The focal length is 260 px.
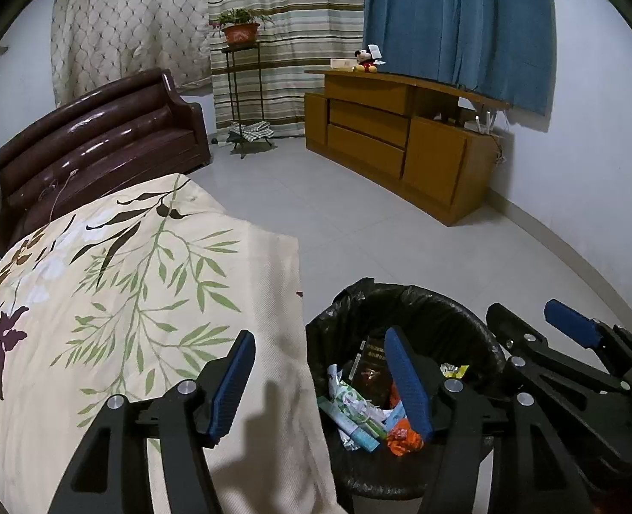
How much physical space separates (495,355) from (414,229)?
3.488 feet

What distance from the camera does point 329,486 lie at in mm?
108

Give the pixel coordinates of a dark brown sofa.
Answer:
(98, 140)

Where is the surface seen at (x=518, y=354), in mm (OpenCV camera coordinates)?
(94, 44, 89)

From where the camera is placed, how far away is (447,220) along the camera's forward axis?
1223 mm

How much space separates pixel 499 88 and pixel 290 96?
1666 millimetres

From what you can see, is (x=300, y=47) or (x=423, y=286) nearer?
(x=423, y=286)

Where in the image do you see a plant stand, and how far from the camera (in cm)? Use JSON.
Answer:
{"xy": [235, 88], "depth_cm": 183.6}

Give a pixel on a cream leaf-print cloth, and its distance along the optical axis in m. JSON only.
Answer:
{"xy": [123, 281], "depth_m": 0.185}

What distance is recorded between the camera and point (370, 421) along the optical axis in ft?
0.799

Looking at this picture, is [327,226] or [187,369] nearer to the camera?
[187,369]

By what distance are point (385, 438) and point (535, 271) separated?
1.285m

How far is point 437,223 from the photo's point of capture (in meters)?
1.255

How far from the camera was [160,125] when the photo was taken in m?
1.734

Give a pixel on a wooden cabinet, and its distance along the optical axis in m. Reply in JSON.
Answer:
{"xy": [401, 127], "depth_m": 1.193}

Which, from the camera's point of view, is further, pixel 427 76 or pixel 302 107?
pixel 302 107

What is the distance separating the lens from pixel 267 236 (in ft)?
0.773

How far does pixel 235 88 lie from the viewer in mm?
1797

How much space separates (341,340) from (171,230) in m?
0.233

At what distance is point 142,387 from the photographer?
118 millimetres

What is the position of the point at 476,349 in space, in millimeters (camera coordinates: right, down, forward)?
(191, 107, 256)
